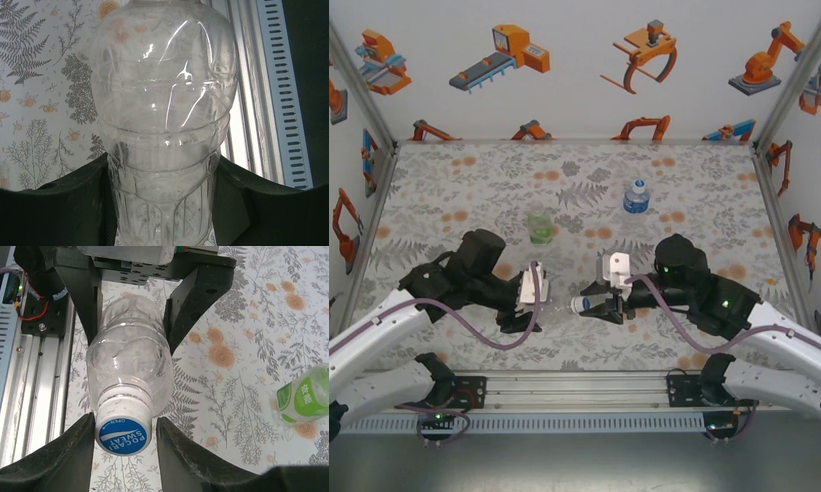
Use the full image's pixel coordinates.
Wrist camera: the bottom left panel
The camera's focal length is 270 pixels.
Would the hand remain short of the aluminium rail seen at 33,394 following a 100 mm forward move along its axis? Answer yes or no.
yes
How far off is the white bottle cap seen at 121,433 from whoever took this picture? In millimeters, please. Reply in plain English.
In camera coordinates, the white bottle cap seen at 121,433 has a depth of 140 mm.
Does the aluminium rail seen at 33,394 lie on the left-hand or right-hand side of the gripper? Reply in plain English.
In this image, the aluminium rail seen at 33,394 sits on the gripper's left.
